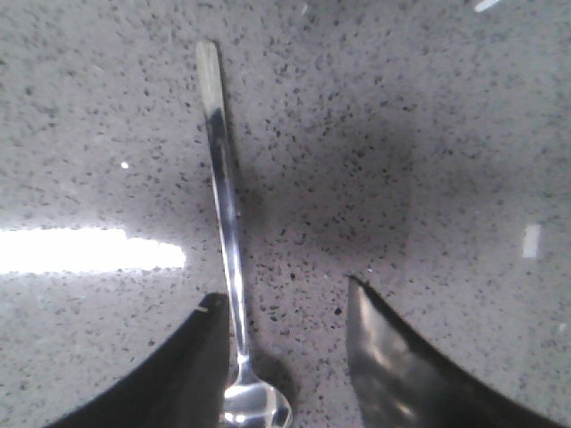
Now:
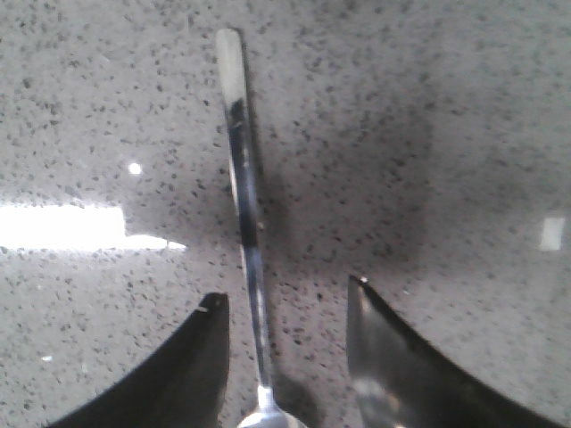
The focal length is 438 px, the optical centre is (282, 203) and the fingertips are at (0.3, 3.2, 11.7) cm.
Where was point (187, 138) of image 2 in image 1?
[171, 136]
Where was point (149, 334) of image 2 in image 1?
[137, 315]
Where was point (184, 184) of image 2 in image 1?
[168, 177]
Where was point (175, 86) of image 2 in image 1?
[160, 90]
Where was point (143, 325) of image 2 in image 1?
[131, 306]
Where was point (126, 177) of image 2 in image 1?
[116, 172]
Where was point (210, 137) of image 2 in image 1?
[191, 135]
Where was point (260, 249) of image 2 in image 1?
[238, 235]
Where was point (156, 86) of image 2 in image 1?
[143, 91]
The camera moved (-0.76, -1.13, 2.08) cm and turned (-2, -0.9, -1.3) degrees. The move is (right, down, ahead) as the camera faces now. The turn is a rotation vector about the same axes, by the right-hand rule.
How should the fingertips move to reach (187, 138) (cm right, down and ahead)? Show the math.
Same point in image 1: (171, 136)
Lens distortion: small
Corrected for the turn = (171, 136) rotated by (2, 0.9, 1.3) degrees = (179, 118)
Parallax in y = 118 − 138 = -20 px
Pixels from centre = 118 − 203 = -85 px
Depth = (focal length × move down − pixels from centre × move ahead) / parallax = (438 × (-1.13) − (-85) × 2.08) / (-20) = (-494.94 − (-176.8)) / (-20) = -318.14 / (-20) = 15.9 cm
Right of the camera = (x − centre x) × depth / focal length = (187 − 282) × 15.9 / 438 = -3.4 cm
Down from the camera = (y − centre y) × depth / focal length = (138 − 203) × 15.9 / 438 = -2.4 cm
Offset = (right, down, depth) − fingertips = (-3.4, -2.4, 15.9) − (0.3, 3.2, 11.7) = (-3.7, -5.6, 4.2) cm
Between the fingers? no
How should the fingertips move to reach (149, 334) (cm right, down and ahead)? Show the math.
Same point in image 1: (137, 315)
Lens distortion: small
Corrected for the turn = (137, 315) rotated by (2, 0.9, 1.3) degrees = (143, 295)
Parallax in y = 295 − 334 = -39 px
Pixels from centre = 295 − 203 = 92 px
Depth = (focal length × move down − pixels from centre × move ahead) / parallax = (438 × (-1.13) − 92 × 2.08) / (-39) = (-494.94 − 191.36) / (-39) = -686.3 / (-39) = 17.6 cm
Right of the camera = (x − centre x) × depth / focal length = (149 − 282) × 17.6 / 438 = -5.3 cm
Down from the camera = (y − centre y) × depth / focal length = (334 − 203) × 17.6 / 438 = 5.3 cm
Offset = (right, down, depth) − fingertips = (-5.3, 5.3, 17.6) − (0.3, 3.2, 11.7) = (-5.6, 2.1, 5.9) cm
Between the fingers? no
